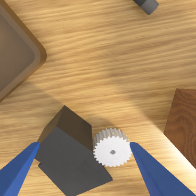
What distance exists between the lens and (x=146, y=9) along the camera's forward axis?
115 millimetres

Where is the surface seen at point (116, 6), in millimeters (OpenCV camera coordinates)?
(17, -91, 118)

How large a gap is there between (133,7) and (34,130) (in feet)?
0.607

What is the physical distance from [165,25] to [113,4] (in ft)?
0.189

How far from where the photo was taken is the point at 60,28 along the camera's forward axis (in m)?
0.120

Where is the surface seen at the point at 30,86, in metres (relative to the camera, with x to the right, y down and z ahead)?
(-0.082, -0.014, 0.140)

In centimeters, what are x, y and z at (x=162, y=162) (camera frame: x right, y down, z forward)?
(9.1, 9.2, 20.2)

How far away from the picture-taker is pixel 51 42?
0.124m

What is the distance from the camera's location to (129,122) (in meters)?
0.171

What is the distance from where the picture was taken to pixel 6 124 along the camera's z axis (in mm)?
156

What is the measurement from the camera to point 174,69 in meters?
0.149

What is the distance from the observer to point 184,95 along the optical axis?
0.480 ft

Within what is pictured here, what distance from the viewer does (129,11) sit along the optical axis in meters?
0.122

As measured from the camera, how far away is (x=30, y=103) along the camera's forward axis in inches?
5.83
